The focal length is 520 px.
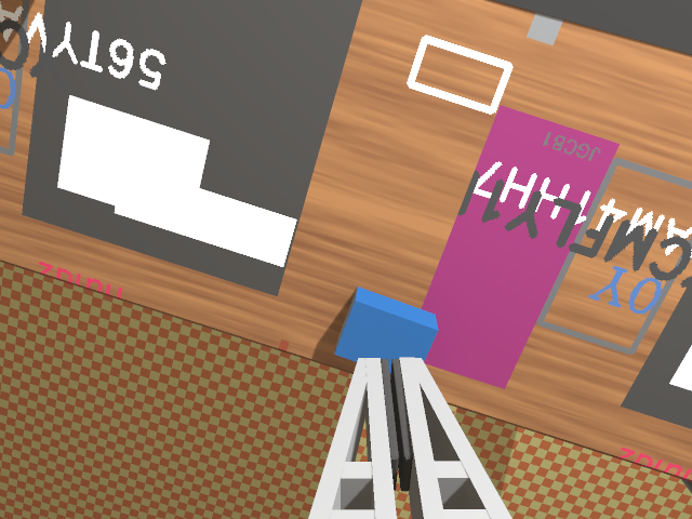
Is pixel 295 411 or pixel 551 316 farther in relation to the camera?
pixel 295 411

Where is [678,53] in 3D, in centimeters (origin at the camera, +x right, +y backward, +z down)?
(10.7, -16.8, -6.6)

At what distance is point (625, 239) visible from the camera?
0.187m

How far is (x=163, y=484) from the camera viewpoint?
3.937 ft

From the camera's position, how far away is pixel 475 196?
18.7 cm

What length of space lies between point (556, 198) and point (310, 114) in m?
0.092

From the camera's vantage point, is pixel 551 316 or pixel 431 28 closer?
pixel 431 28

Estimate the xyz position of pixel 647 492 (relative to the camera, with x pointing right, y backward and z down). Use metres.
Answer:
(0.631, -1.097, 0.488)

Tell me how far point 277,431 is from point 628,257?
41.06 inches

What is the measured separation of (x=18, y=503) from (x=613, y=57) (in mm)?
1534

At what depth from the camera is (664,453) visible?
8.34 inches

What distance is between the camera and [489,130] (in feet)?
0.591

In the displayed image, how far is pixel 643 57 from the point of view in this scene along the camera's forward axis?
169 millimetres

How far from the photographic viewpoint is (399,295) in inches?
7.92

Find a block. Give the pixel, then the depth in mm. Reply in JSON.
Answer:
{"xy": [385, 329], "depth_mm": 190}

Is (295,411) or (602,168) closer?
(602,168)

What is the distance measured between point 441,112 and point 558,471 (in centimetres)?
112.5

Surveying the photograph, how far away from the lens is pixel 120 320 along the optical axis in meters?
1.081
